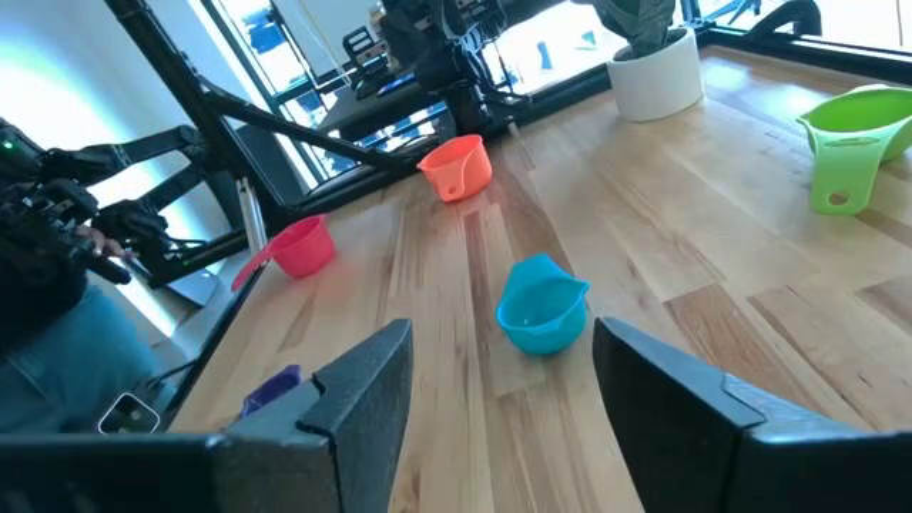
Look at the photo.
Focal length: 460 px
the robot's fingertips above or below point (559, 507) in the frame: above
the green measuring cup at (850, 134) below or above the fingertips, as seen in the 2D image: above
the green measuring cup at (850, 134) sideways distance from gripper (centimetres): right: 24.9
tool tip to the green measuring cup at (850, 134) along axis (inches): 8.8
